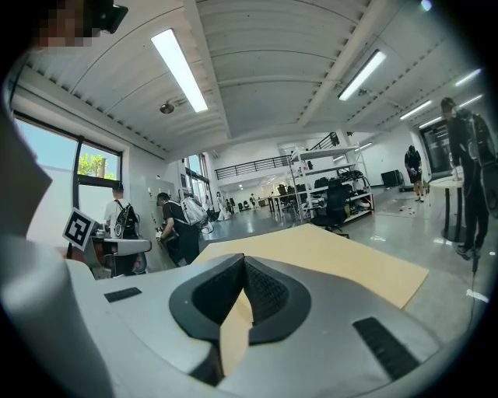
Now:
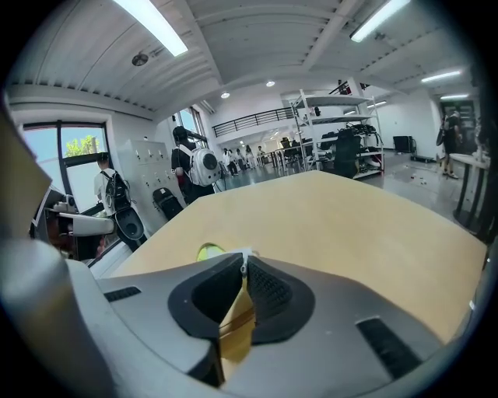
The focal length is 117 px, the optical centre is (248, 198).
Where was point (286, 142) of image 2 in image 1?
[282, 189]
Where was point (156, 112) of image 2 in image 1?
[169, 153]
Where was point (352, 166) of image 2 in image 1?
[342, 213]
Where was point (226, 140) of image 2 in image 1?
[226, 183]
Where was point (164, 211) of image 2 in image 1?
[168, 250]
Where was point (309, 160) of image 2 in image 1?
[304, 207]
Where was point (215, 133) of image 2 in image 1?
[217, 176]
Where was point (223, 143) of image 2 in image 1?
[224, 185]
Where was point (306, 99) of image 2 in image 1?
[300, 155]
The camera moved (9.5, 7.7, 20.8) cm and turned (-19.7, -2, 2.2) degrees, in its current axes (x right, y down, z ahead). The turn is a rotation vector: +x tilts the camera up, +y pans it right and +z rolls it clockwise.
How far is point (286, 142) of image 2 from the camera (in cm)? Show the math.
Same point in image 1: (282, 189)
Lens distortion: too large to triangulate
Depth ≈ 400.3 cm
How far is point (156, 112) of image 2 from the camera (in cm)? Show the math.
Same point in image 1: (169, 153)
Lens distortion: too large to triangulate
Depth ≈ 203.7 cm
